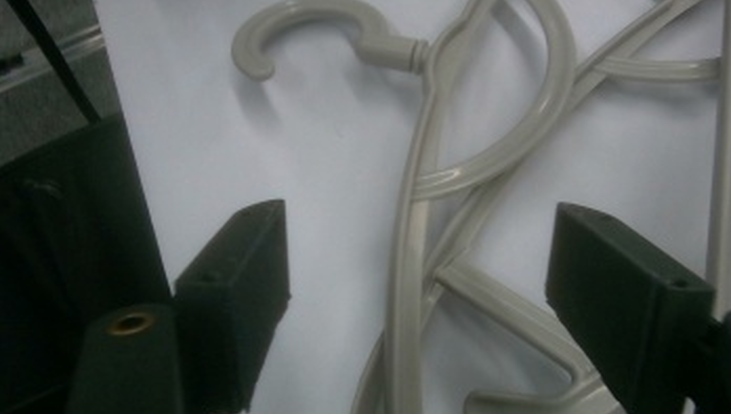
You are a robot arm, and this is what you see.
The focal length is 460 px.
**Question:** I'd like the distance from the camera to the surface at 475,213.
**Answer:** 15.5 centimetres.

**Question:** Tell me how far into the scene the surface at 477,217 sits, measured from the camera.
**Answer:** 15.4 centimetres.

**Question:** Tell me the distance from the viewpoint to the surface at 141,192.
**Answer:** 18.9 centimetres.

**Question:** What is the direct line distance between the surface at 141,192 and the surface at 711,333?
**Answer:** 19.0 centimetres.

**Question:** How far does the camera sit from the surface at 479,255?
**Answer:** 15.6 centimetres.

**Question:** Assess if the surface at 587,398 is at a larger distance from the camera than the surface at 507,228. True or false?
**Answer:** False.

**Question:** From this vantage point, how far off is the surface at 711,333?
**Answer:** 6.5 centimetres.

